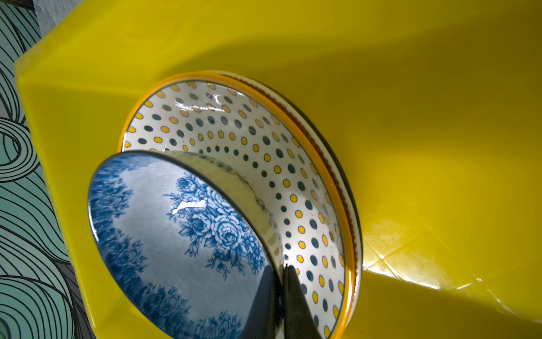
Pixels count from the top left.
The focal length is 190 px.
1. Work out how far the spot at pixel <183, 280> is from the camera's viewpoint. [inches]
5.4in
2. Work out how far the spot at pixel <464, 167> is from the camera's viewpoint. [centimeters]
10.5cm
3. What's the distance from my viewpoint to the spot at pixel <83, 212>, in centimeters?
17.6cm
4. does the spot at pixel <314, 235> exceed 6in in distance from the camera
Nope
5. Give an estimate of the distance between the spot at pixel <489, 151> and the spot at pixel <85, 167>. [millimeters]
298mm
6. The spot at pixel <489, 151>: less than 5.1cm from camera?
Nope
